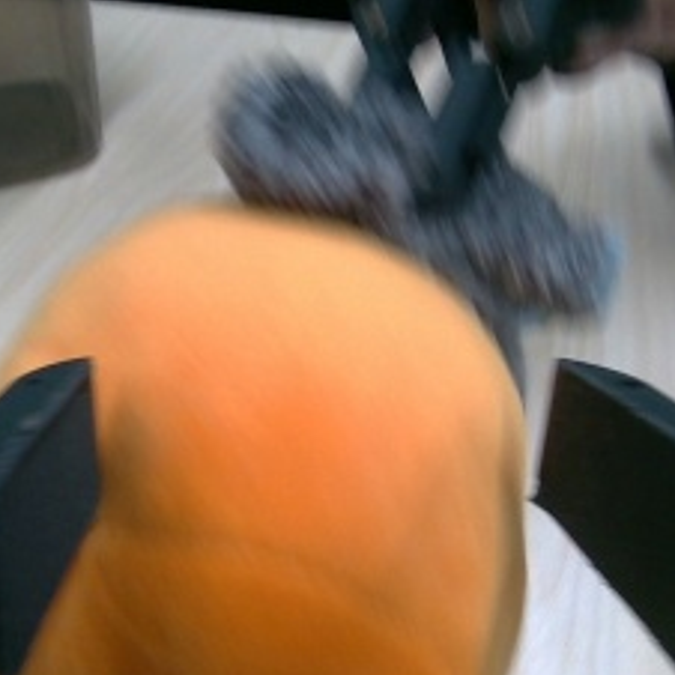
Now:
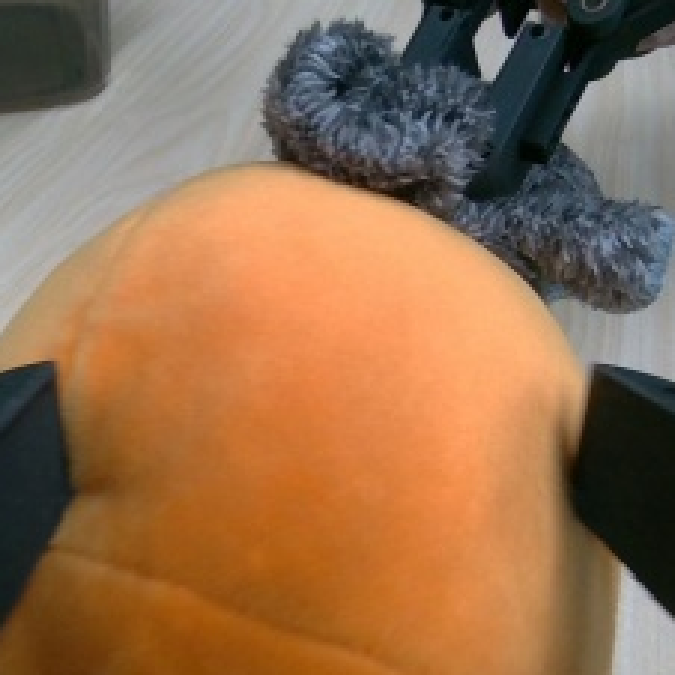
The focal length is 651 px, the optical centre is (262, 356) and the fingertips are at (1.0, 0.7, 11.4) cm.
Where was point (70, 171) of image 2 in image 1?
[70, 238]
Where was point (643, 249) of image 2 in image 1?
[587, 257]
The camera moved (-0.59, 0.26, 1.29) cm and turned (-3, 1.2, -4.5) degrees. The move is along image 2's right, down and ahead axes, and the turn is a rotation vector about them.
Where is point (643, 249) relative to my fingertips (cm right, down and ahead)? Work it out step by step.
Match in image 1: (587, 257)
Lens distortion: small
With the camera's turn undone = (587, 257) rotated by (3, -1.2, 4.5) degrees = (581, 248)
Disparity in x = 581 − 643 = -62 px
Pixels from centre = 581 − 262 = 319 px
Depth = (focal length × move right − pixels from centre × move ahead) ÷ disparity = (651 × (-0.59) − 319 × 1.29) ÷ (-62) = (-384.09 − 411.51) ÷ (-62) = -795.6 ÷ (-62) = 12.8 cm
Right of the camera = (x − centre x) × depth ÷ focal length = (643 − 262) × 12.8 ÷ 651 = 7.5 cm
Down from the camera = (y − centre y) × depth ÷ focal length = (249 − 356) × 12.8 ÷ 651 = -2.1 cm
From the fingertips = (right, down, depth) − fingertips = (7.5, -2.1, 12.8) − (1.0, 0.7, 11.4) = (6.5, -2.8, 1.4) cm
Would closing now pinch that exact spot? no
